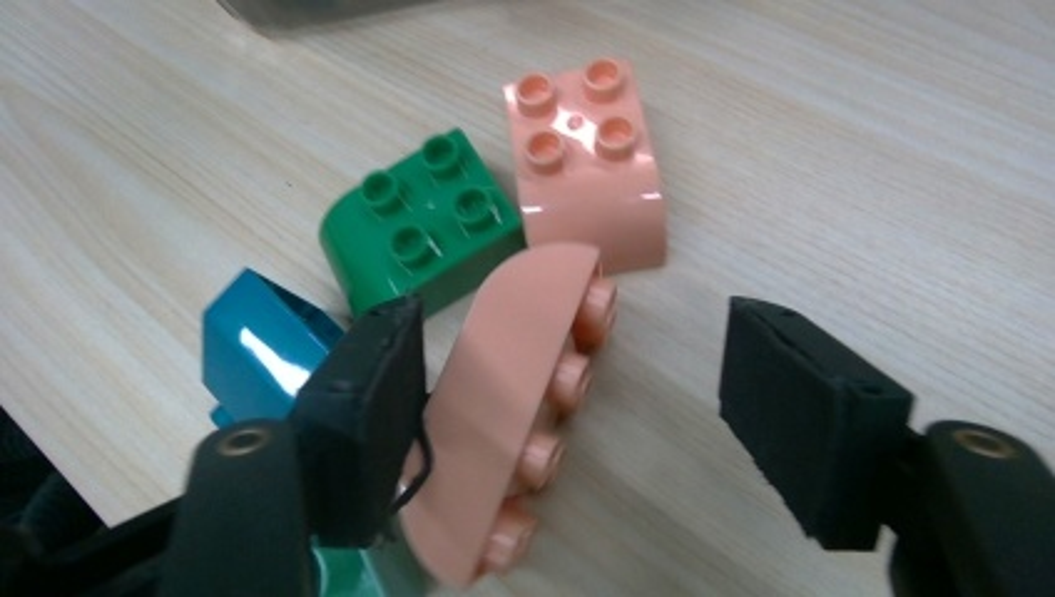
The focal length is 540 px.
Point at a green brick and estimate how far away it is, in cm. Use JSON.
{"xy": [424, 230], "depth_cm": 11.8}
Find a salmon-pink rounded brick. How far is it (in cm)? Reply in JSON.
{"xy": [588, 172], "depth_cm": 12.1}
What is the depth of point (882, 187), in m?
0.130
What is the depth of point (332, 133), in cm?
16.1
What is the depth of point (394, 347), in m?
0.076
